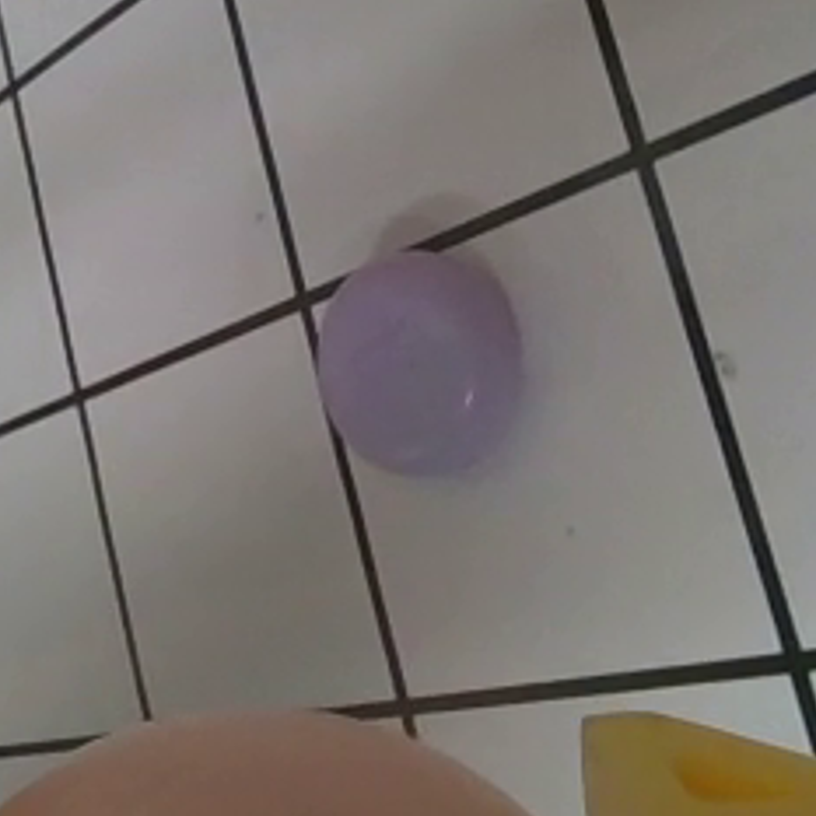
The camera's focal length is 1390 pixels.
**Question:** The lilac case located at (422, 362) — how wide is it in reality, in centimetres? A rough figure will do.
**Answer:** About 5cm

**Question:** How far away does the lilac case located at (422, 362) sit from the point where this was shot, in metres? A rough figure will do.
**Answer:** About 0.30m

